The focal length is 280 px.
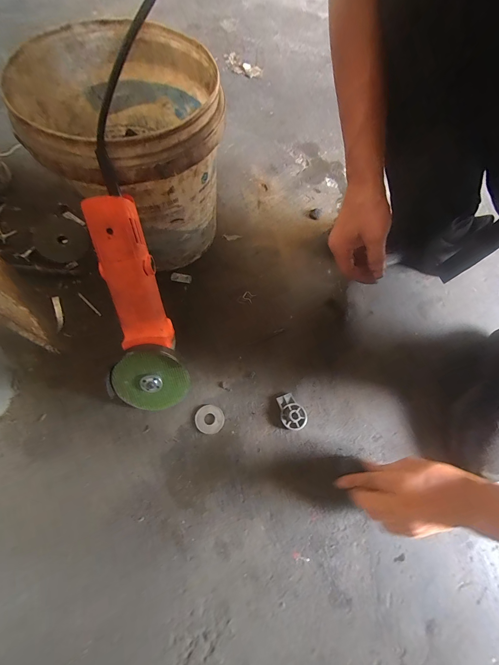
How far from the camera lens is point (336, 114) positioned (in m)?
0.761

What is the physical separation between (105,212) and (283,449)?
15.31 inches

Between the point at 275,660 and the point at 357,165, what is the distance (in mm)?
599

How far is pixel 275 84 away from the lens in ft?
2.639

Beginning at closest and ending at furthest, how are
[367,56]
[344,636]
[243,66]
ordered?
[367,56]
[344,636]
[243,66]

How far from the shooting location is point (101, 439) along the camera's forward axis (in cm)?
41.5

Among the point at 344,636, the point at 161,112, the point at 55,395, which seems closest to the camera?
the point at 344,636

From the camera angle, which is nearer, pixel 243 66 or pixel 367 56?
pixel 367 56

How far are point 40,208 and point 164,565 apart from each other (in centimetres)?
68.6

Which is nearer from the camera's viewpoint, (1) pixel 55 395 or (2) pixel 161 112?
(1) pixel 55 395

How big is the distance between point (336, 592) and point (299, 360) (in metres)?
0.310

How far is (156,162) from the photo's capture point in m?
0.325

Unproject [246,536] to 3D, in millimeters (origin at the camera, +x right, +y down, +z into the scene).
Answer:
(-4, 274, 382)

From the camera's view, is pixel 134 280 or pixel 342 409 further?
pixel 342 409

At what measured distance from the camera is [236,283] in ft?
1.791

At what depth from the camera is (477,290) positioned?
0.556 m

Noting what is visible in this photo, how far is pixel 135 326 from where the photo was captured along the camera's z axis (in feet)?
1.238

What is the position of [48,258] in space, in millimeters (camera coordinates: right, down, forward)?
(-366, -135, 518)

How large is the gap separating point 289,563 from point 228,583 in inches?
3.25

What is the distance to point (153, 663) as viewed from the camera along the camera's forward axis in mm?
333

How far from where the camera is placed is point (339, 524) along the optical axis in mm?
392

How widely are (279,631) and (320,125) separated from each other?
0.997 metres

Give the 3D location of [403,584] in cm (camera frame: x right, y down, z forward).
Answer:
(20.1, 32.9, 37.0)
